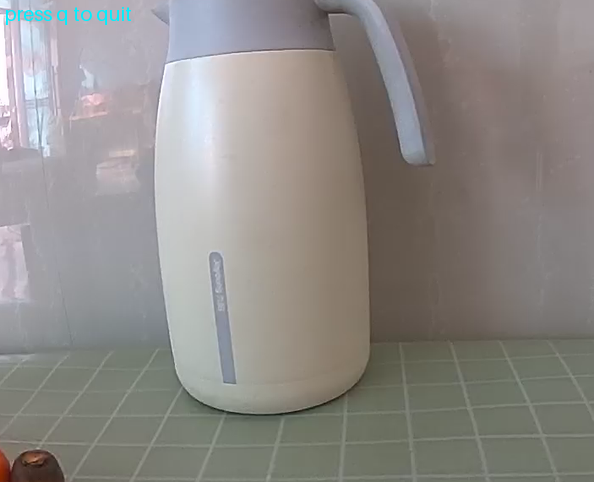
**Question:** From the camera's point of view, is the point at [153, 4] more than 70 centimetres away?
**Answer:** Nope

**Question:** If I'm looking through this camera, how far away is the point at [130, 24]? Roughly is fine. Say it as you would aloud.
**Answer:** Forty-five centimetres

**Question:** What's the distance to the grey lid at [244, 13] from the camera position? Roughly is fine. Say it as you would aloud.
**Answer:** Thirty-two centimetres

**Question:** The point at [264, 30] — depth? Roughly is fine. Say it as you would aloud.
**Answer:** Thirty-three centimetres

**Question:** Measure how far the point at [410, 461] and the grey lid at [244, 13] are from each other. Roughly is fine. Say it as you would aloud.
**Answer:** Twenty-five centimetres

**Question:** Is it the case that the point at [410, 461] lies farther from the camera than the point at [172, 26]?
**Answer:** Nope

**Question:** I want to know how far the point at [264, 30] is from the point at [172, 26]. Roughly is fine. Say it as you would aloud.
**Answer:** Six centimetres

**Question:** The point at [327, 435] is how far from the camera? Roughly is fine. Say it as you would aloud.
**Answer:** Thirty-three centimetres

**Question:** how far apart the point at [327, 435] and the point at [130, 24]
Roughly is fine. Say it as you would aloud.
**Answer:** Thirty-three centimetres

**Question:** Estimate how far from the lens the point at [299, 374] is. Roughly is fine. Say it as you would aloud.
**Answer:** Thirty-five centimetres

